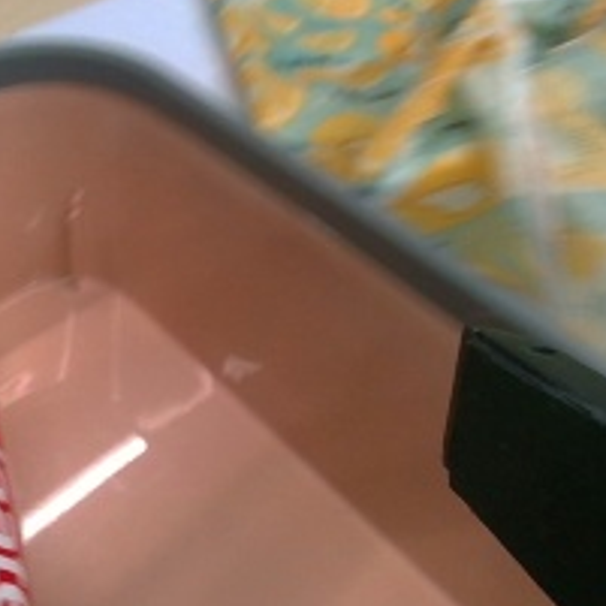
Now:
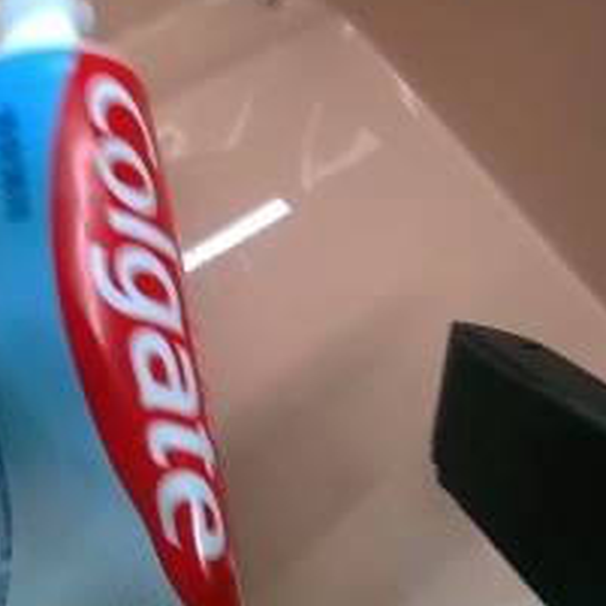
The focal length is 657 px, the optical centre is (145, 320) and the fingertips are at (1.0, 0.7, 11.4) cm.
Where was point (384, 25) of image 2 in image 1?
[142, 295]
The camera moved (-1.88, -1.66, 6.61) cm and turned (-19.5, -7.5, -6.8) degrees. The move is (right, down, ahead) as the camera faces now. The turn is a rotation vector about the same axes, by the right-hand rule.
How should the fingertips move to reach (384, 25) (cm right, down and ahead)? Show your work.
Same point in image 1: (142, 295)
Lens distortion: small
Corrected for the turn = (142, 295) rotated by (19.5, 7.5, 6.8) degrees = (250, 63)
Disparity in x = 250 - 384 = -134 px
Pixels from centre = 250 - 145 = 105 px
Depth = (focal length * move right - pixels from centre * move ahead) / disparity = (657 * (-1.88) - 105 * 6.61) / (-134) = (-1235.16 - 694.05) / (-134) = -1929.21 / (-134) = 14.4 cm
Right of the camera = (x - centre x) * depth / focal length = (384 - 145) * 14.4 / 657 = 5.2 cm
Down from the camera = (y - centre y) * depth / focal length = (25 - 320) * 14.4 / 657 = -6.5 cm
Offset = (right, down, depth) - fingertips = (5.2, -6.5, 14.4) - (1.0, 0.7, 11.4) = (4.2, -7.2, 3.0) cm
Would closing now pinch that exact spot? no
